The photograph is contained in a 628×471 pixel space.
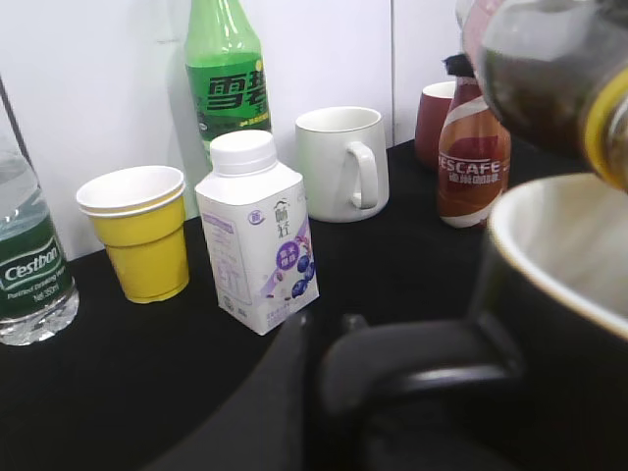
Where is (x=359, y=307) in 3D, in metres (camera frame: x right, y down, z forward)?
(0.030, 0.059, 0.321)

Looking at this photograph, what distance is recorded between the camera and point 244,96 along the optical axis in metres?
0.38

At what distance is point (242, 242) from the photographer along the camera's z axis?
0.28 m

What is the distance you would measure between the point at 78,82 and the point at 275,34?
19.0 centimetres

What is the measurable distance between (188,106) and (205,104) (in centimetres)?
7.0

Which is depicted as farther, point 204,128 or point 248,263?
point 204,128

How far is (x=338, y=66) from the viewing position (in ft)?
1.76

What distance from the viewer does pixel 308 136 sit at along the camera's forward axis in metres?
0.42

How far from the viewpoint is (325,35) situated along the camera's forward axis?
51.4 cm

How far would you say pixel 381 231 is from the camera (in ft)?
1.36

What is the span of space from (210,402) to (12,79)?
274mm

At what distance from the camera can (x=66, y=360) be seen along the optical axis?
0.980 feet

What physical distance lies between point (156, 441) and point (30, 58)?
11.26 inches

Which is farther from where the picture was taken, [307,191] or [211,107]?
[307,191]

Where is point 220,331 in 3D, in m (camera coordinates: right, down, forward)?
(-0.060, 0.072, 0.311)

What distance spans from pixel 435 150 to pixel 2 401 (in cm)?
42.4

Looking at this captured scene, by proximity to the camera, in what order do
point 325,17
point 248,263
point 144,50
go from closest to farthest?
point 248,263, point 144,50, point 325,17

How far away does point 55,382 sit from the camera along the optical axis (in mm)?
283

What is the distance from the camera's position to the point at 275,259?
29.7 cm

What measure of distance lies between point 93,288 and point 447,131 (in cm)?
30.5

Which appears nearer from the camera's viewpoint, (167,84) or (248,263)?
(248,263)

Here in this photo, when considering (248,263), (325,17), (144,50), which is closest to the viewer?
(248,263)

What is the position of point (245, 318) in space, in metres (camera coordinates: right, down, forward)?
(-0.044, 0.064, 0.311)
